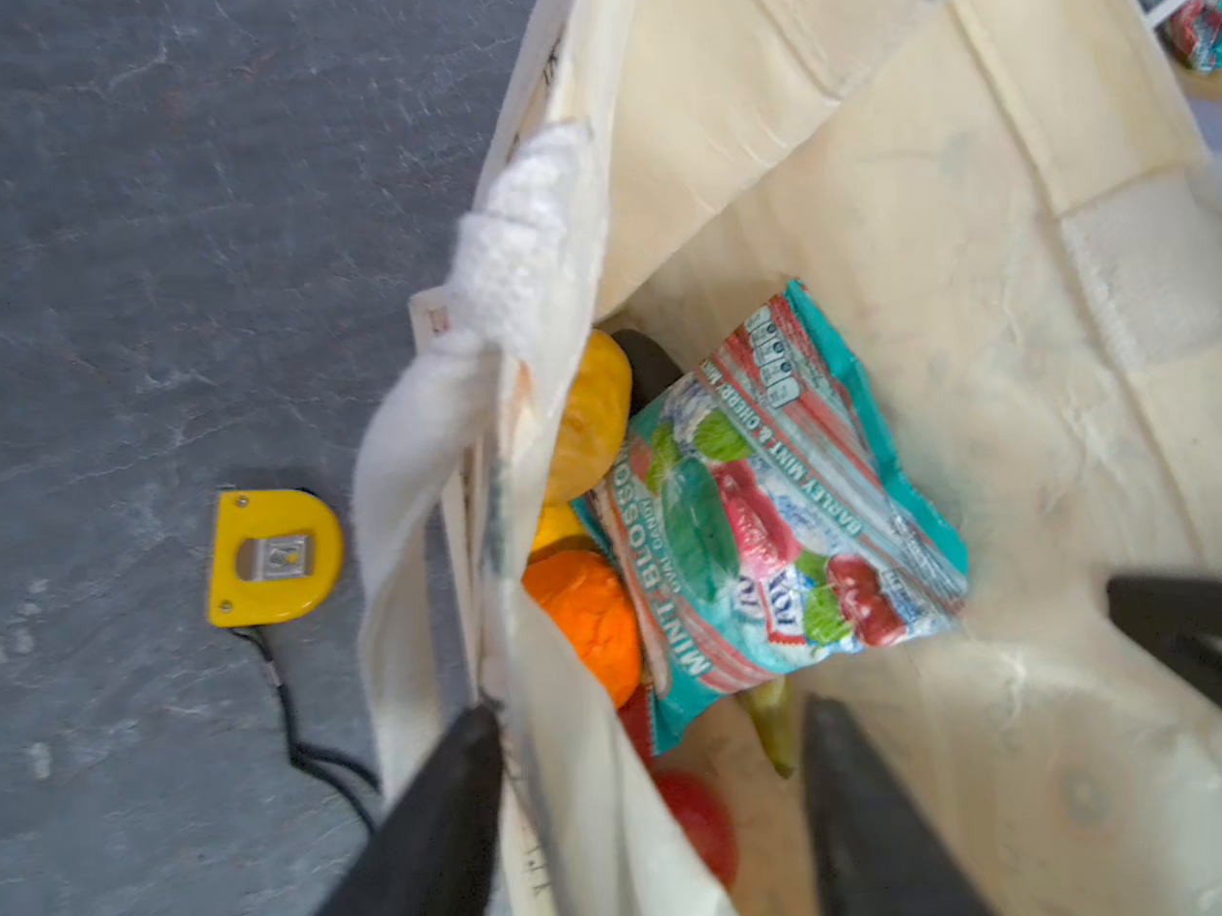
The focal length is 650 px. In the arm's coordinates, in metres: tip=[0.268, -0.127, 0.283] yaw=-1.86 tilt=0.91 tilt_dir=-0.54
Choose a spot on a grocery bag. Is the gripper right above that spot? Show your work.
Grocery bag: at (824, 97)
Going straight down, the gripper lands at: (475, 698)
Error right in the picture ≈ 0.049 m
Error up in the picture ≈ 0.129 m
Picture right, in the arm's axes = (cos(yaw), sin(yaw)) = (cos(-1.86), sin(-1.86)) = (-0.285, -0.958)
Picture up, in the arm's axes = (-sin(yaw), cos(yaw)) = (0.958, -0.285)
Move = error right × picture right + error up × picture up = 0.049 × (-0.285, -0.958) + 0.129 × (0.958, -0.285) = (0.110, -0.084) m
New position = tip + move = (0.268, -0.127) + (0.110, -0.084) = (0.378, -0.211) m
Distance to move = √(0.110² + (-0.084)²) = 0.138 m
Lined up (within 0.02 m)? 0.138 ≥ 0.02, so no
